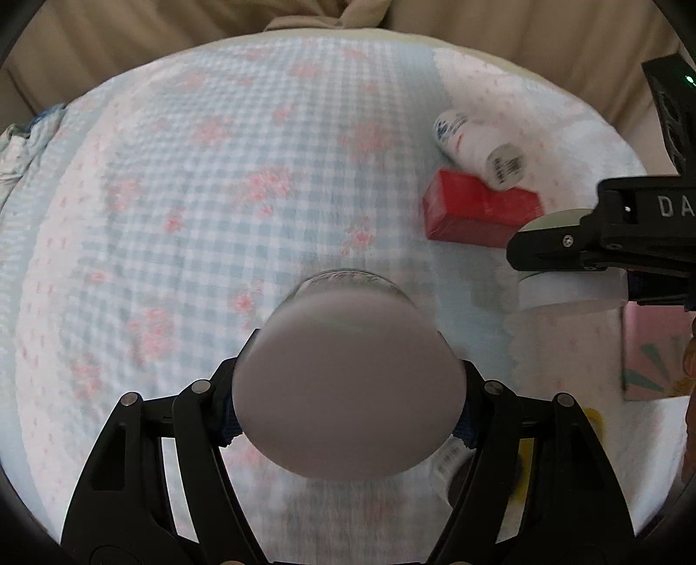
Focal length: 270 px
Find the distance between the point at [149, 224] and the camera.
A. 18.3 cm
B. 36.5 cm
A
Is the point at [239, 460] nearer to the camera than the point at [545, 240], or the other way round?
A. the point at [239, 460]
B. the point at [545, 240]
B
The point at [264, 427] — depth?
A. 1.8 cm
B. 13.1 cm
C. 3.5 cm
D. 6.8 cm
D
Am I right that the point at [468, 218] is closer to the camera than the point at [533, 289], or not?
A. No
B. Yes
A
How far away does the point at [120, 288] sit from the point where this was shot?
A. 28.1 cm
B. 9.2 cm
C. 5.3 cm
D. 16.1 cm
D
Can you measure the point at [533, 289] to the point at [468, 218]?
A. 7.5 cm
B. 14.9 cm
A
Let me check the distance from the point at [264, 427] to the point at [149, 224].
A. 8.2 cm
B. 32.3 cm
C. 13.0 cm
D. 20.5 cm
D
